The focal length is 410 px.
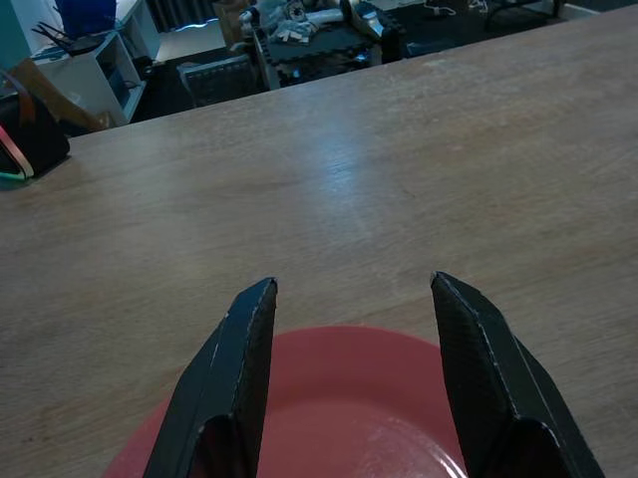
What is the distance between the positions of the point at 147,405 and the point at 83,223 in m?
0.229

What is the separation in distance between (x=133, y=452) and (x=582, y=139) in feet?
1.305

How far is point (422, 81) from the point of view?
51.4 cm

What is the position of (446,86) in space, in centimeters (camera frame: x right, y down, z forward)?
(14.2, -18.0, 48.9)

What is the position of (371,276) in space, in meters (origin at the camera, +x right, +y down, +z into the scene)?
(0.030, 0.025, 0.274)

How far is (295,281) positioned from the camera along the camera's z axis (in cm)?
28.2

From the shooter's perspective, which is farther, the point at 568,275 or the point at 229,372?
the point at 568,275

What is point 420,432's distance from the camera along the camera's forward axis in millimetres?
190

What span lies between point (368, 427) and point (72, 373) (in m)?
0.184

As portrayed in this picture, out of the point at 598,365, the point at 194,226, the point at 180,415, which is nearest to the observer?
the point at 180,415

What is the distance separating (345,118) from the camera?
466mm

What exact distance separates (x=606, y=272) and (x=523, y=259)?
4.5cm

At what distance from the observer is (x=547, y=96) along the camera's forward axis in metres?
0.431

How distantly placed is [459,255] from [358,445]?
14.1cm

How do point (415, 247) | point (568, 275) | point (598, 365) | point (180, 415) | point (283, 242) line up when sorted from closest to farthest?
point (180, 415) → point (598, 365) → point (568, 275) → point (415, 247) → point (283, 242)

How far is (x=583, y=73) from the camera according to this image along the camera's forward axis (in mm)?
458

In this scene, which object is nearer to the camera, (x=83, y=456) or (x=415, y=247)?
(x=83, y=456)

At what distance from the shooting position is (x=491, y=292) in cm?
24.9

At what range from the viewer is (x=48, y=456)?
0.214 metres

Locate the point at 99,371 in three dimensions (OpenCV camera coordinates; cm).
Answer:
(-13.7, 8.1, 25.0)

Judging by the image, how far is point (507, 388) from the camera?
69 millimetres

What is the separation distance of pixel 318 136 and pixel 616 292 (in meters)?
0.302

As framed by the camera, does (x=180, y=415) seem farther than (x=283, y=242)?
No
